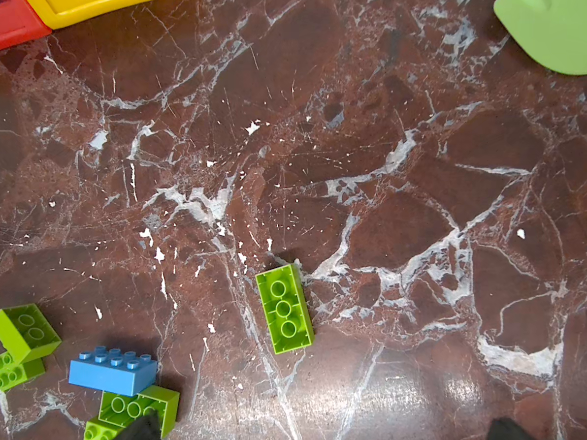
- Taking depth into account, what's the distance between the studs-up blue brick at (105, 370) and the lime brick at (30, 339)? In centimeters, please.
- about 8.8cm
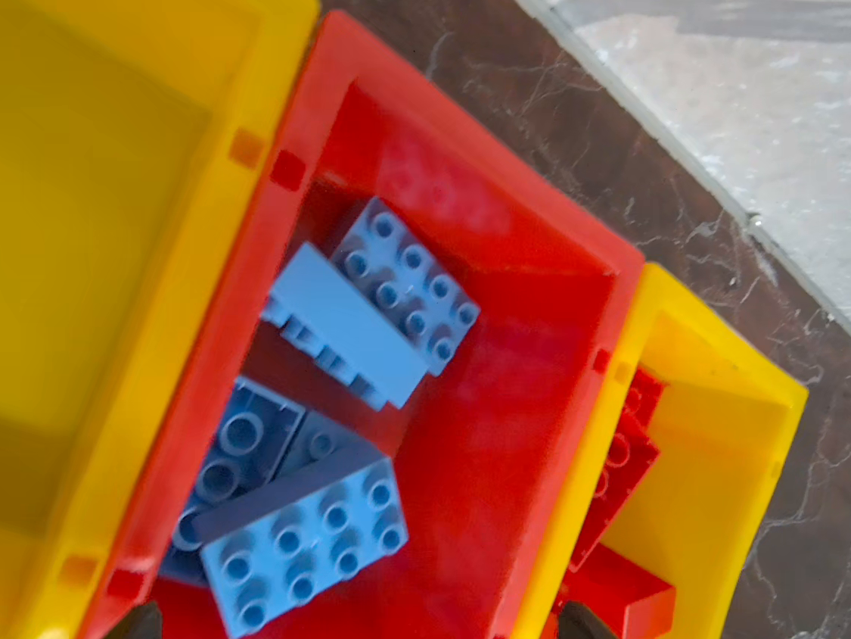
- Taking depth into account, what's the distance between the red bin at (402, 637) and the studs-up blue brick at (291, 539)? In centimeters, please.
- about 6.2cm
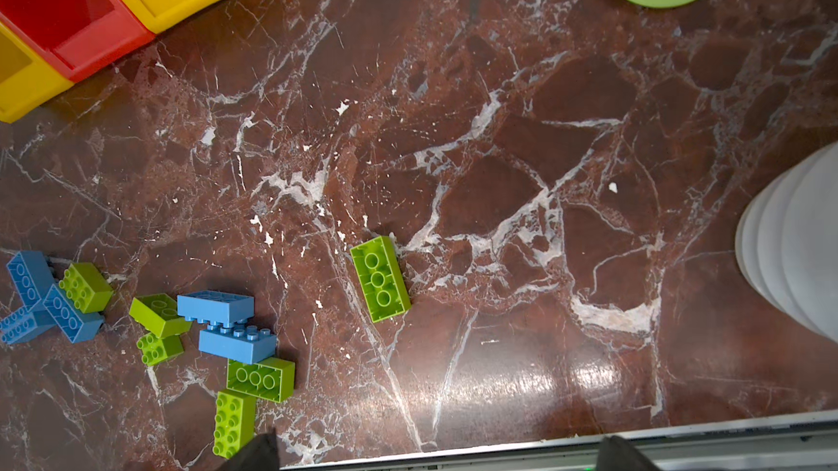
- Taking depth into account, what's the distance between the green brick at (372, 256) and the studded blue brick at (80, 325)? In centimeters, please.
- about 38.0cm
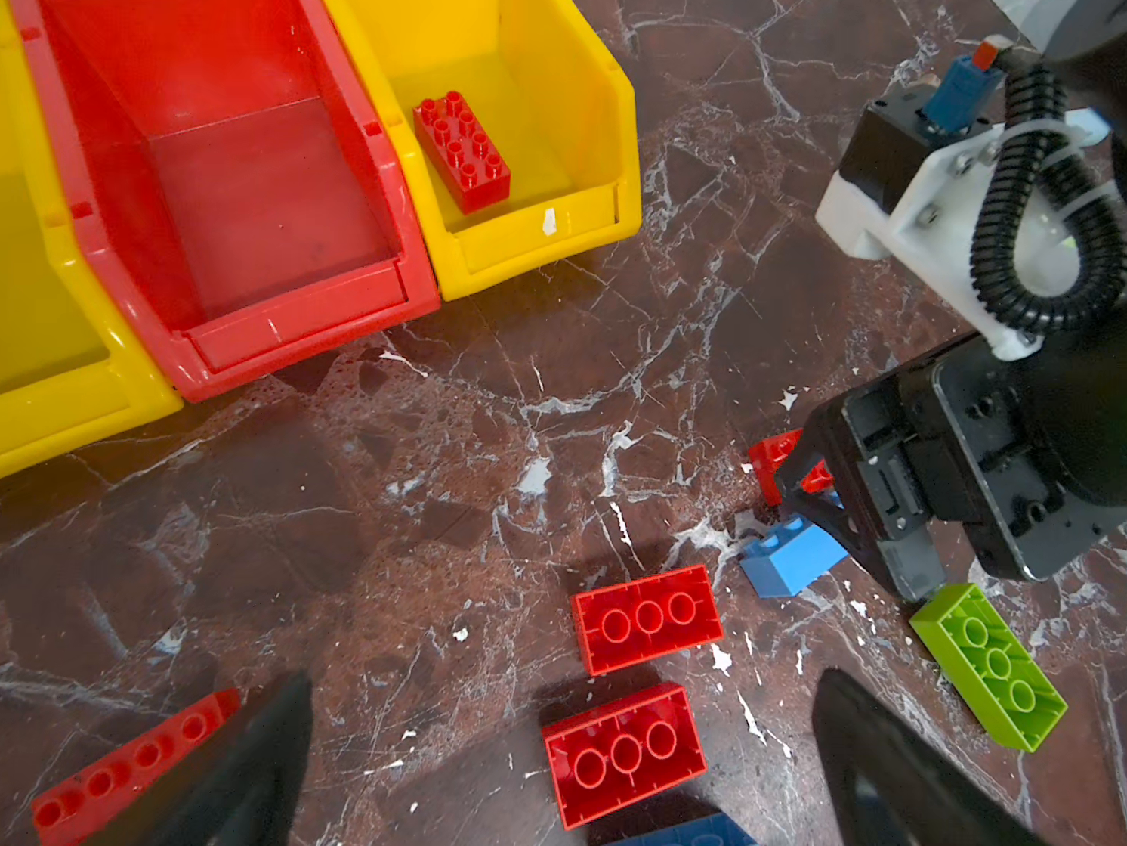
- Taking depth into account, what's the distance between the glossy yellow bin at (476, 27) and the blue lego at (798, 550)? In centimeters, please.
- about 34.7cm
